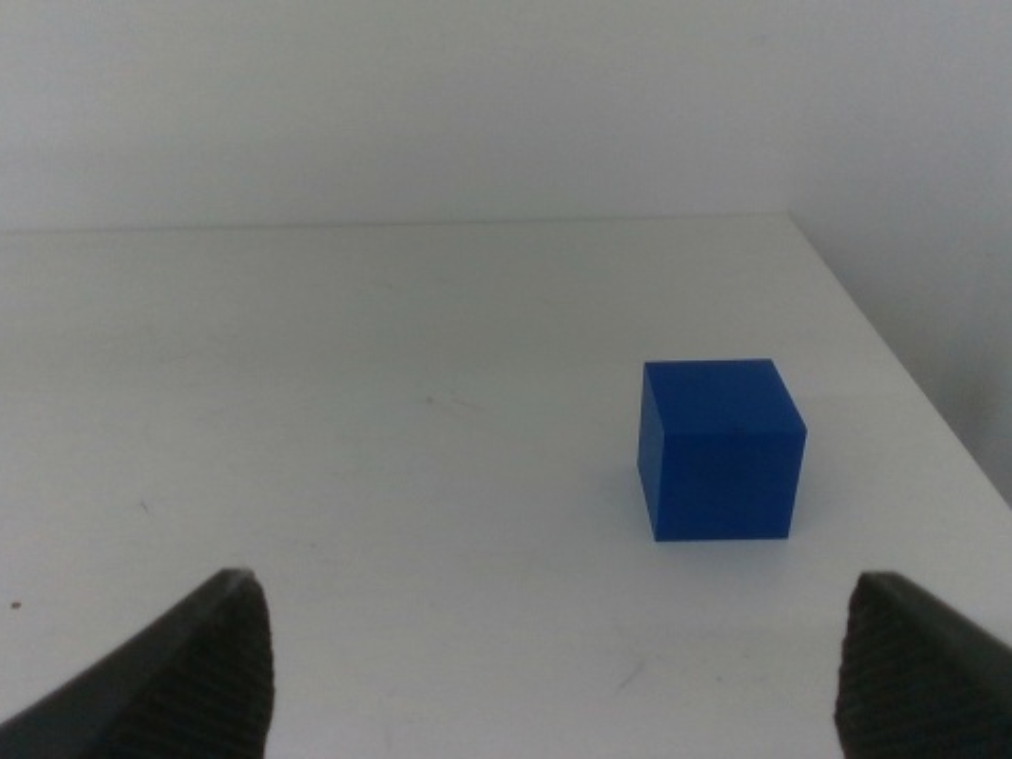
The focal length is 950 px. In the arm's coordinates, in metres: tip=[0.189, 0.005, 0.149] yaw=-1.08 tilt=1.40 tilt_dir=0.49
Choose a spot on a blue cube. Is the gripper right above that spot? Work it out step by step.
Blue cube: pixel (719, 450)
Where the gripper would land: below the image
Error right in the image ≈ 0.069 m
Error up in the image ≈ 0.197 m
Image right, in the arm's axes = (cos(yaw), sin(yaw)) = (cos(-1.08), sin(-1.08)) = (0.471, -0.882)
Image up, in the arm's axes = (-sin(yaw), cos(yaw)) = (0.882, 0.471)
Move = error right * image right + error up * image up = 0.069 * (0.471, -0.882) + 0.197 * (0.882, 0.471) = (0.206, 0.032) m
Goal = tip + move = (0.189, 0.005) + (0.206, 0.032) = (0.395, 0.037) m
Length of the move = sqrt(0.206^2 + 0.032^2) = 0.208 m
Lined up (within 0.02 m)? 0.208 >= 0.02, so no
